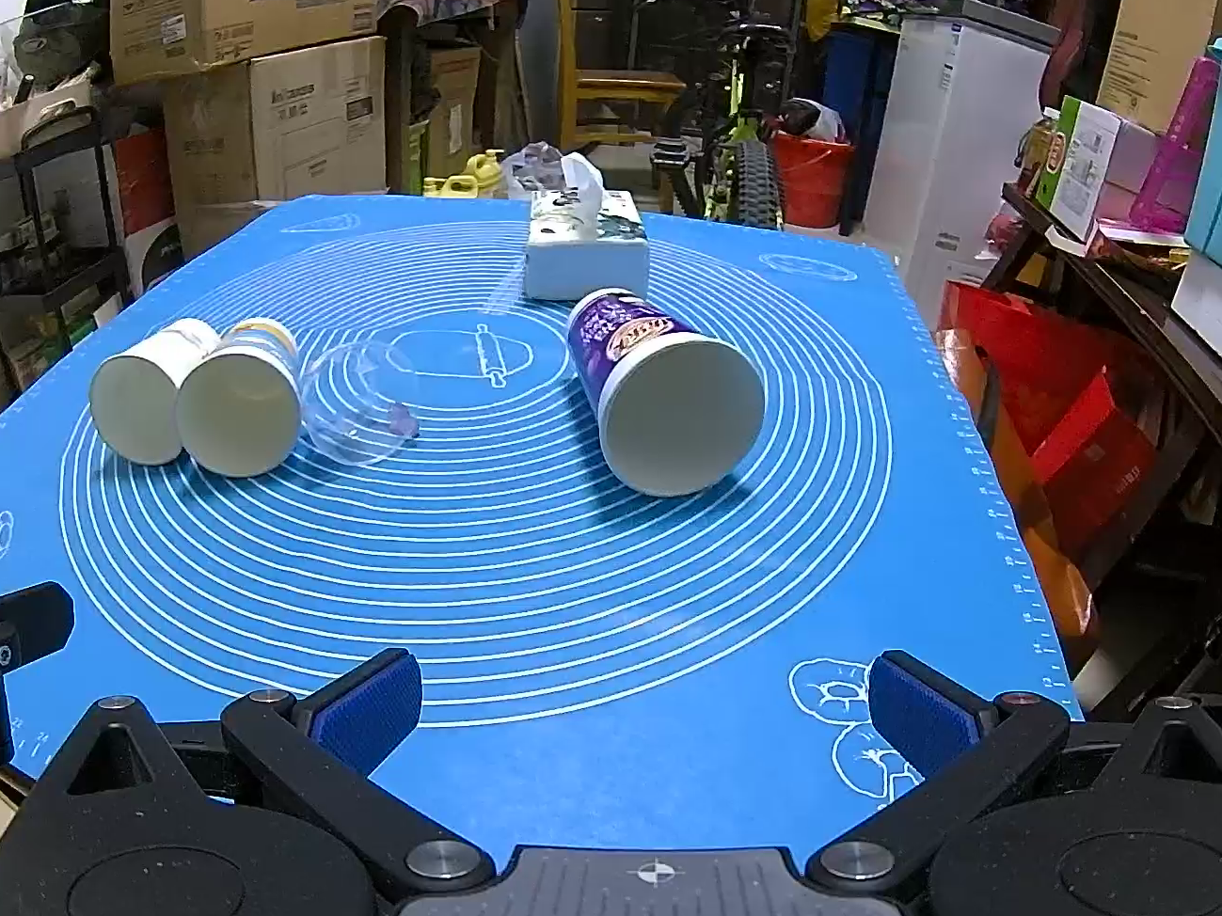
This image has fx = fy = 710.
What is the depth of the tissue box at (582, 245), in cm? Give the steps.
Real size ≈ 8.6 cm
Edge pixels: (527, 245), (647, 245)
Size in pixels = 647 - 527 = 120 px
Depth = focal length · real size / size in pixels = 710 · 8.6 / 120 = 50.9 cm
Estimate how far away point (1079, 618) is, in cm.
67.1
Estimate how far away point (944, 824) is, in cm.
6.2
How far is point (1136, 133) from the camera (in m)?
0.72
